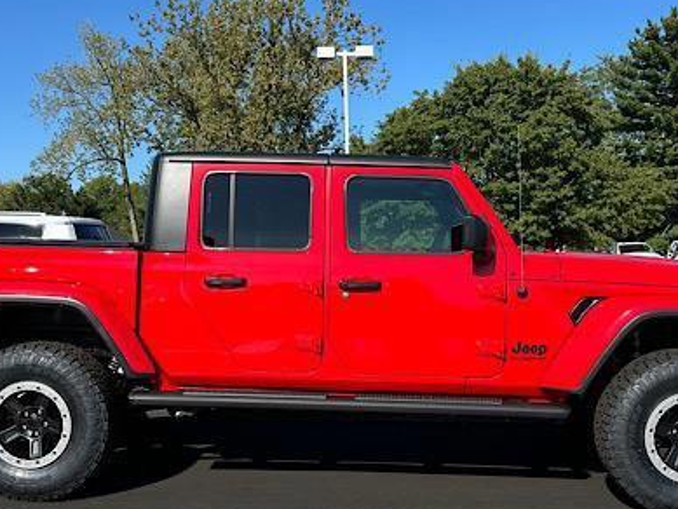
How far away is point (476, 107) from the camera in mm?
45945

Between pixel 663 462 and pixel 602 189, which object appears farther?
pixel 602 189

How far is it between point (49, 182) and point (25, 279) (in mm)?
58041

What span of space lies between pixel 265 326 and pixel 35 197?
6078cm

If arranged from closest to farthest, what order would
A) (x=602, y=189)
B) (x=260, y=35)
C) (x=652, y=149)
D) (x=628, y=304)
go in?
(x=628, y=304) → (x=260, y=35) → (x=602, y=189) → (x=652, y=149)

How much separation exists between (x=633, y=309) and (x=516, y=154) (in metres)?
39.9

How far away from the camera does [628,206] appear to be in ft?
165

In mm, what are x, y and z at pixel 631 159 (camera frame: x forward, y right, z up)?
(57628, 19123, 6190)

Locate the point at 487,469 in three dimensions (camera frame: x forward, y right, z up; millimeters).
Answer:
(6103, 1037, -1507)

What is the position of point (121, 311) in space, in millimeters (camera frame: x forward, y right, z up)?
(5234, -1302, -339)

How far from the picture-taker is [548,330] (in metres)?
5.11

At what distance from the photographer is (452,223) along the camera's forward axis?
5.34m

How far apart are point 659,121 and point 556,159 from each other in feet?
49.0

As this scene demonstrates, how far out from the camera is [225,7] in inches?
1133

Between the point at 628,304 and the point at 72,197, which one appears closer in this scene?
the point at 628,304

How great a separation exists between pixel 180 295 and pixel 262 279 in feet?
1.64

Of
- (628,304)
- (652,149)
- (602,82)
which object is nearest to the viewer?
(628,304)

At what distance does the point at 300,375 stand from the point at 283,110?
75.7 ft

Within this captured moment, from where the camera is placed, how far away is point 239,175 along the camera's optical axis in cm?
546

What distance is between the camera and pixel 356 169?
5.44 m

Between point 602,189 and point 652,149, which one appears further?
point 652,149

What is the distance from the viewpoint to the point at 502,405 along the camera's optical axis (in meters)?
5.07

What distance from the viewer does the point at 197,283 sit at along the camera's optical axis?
524 cm
